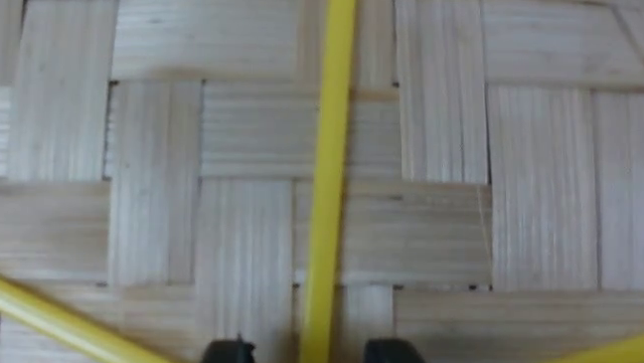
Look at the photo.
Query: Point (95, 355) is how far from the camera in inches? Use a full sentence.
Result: In camera coordinates, point (95, 355) has a depth of 4.9 inches.
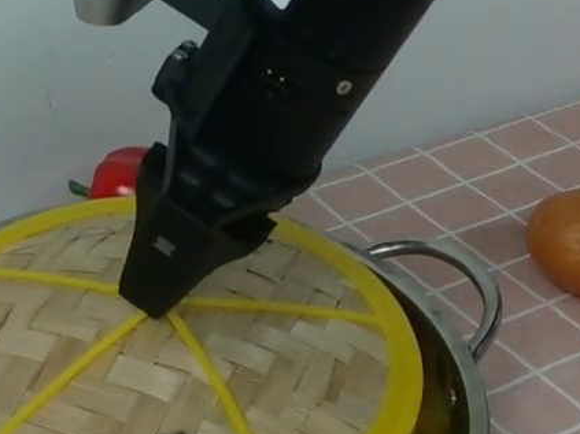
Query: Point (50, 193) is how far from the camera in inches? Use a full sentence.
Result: In camera coordinates, point (50, 193) has a depth of 27.3 inches.
